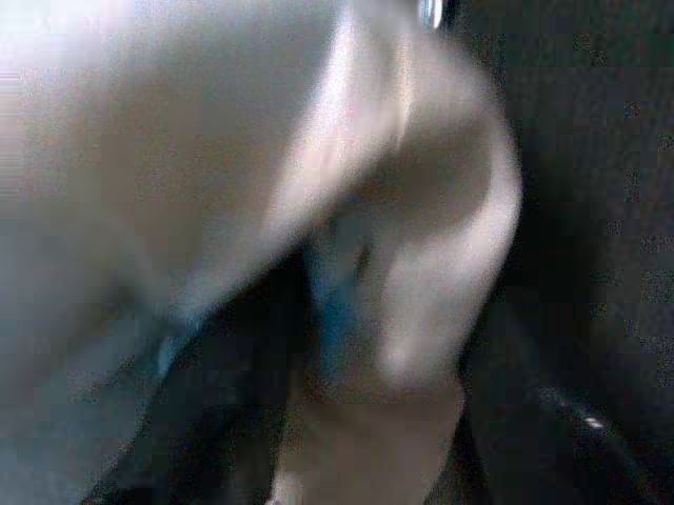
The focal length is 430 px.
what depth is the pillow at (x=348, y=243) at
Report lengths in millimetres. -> ~69mm.
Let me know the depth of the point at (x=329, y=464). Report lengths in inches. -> ~3.7in.
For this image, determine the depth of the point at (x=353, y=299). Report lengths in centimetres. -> ~7.3cm.
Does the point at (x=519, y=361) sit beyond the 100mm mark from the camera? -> No.
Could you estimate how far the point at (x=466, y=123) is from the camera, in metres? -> ~0.068m.
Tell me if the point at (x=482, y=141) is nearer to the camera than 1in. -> No.
